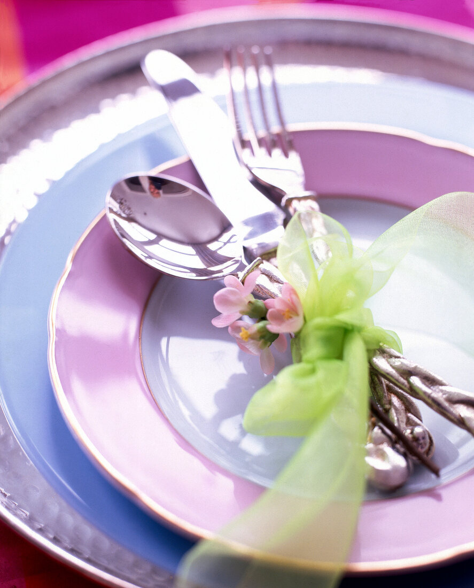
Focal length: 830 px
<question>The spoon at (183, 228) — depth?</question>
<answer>30.7 cm</answer>
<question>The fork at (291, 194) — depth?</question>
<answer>31.7 cm</answer>
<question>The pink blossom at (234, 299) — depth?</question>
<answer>26.3 cm</answer>
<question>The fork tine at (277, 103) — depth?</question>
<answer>35.0 cm</answer>
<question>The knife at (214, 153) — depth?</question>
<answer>33.0 cm</answer>
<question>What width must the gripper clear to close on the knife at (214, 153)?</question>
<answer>1.7 cm</answer>
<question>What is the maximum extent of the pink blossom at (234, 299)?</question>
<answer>2.2 cm</answer>
